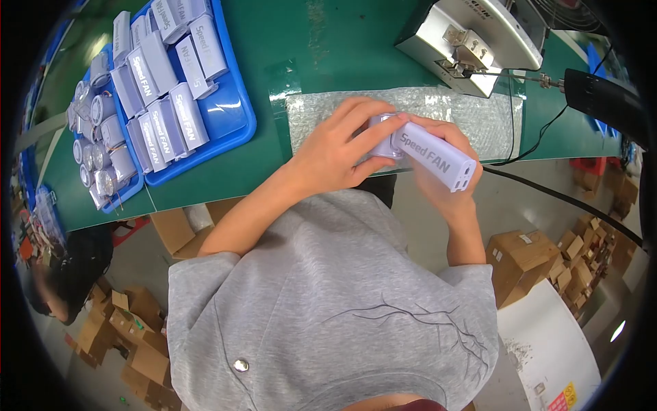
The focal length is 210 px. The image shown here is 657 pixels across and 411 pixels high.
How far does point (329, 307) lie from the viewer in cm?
18.7

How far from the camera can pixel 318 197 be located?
1.233 ft

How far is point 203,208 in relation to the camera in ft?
3.092

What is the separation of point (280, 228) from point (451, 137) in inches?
11.66

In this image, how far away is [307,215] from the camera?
0.363 meters

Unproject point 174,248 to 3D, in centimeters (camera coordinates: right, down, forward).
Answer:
(-72.7, 21.7, 74.2)

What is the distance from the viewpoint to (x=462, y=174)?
0.158m

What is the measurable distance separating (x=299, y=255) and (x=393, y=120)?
20.6 cm

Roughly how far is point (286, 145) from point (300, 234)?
128mm

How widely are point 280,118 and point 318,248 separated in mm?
181

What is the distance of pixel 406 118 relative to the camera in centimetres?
21.1

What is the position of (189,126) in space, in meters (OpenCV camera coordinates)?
(-0.205, -0.104, 0.235)

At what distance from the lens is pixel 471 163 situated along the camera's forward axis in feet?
0.507

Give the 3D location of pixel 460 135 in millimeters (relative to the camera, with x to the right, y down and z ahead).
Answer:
(135, -70, 189)

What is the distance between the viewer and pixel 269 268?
0.845 ft

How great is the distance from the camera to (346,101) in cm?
21.8

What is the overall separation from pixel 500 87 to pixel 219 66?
452 millimetres

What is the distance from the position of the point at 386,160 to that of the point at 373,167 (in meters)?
0.017
